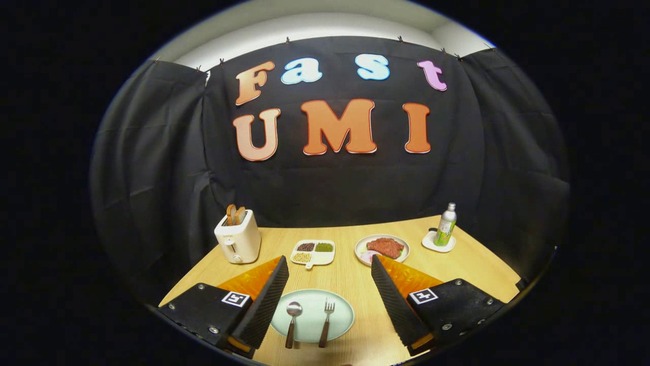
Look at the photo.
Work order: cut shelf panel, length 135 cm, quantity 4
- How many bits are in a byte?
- Eight bits
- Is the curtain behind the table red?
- No, the curtain behind the table is black.
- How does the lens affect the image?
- Fisheye distortion with black edges
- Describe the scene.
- A fisheye view shows a light wooden table set with several dishes, cutlery, a bottle and a white toaster. Two gripper fingers with orange parts reach in from the bottom. Large colourful letters hang on a dark curtain behind the table.
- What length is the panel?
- 135 cm
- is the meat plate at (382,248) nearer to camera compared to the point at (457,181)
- yes
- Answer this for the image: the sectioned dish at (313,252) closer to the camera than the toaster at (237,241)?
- no
